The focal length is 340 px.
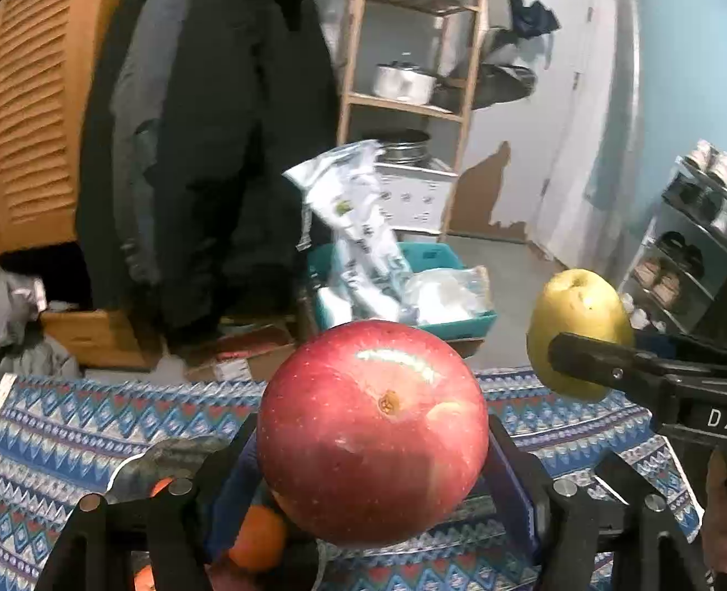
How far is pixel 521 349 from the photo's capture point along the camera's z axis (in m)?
1.15

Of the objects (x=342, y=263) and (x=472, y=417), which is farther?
(x=342, y=263)

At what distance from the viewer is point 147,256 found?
20.19 inches

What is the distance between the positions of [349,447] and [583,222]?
6.413 ft

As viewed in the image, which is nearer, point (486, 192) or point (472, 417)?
point (472, 417)

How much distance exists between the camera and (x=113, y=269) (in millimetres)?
519

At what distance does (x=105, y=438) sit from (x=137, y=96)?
1.639ft

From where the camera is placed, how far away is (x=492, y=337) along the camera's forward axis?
117.5 cm

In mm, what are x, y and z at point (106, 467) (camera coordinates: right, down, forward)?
(-322, 202, 291)

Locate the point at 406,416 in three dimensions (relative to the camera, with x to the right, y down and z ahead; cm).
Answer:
(1.0, 2.9, 7.7)

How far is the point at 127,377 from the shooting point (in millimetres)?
776

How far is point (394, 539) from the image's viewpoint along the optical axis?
7.0cm

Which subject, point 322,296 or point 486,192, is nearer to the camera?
point 322,296

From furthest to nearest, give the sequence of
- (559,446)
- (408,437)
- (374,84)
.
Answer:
(374,84) > (559,446) > (408,437)

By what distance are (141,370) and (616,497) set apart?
1.11 meters

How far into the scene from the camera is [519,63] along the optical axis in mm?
1267

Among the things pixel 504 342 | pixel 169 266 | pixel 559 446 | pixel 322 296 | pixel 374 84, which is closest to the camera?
pixel 559 446

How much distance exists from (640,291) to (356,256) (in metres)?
1.12

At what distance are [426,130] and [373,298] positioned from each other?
0.67 metres

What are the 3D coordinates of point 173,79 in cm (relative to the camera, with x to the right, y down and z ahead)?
(-28.8, -33.9, 38.4)

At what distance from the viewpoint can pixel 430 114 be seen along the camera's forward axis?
71.4cm

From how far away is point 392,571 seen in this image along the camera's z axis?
0.25m

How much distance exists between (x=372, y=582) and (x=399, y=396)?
28.8cm
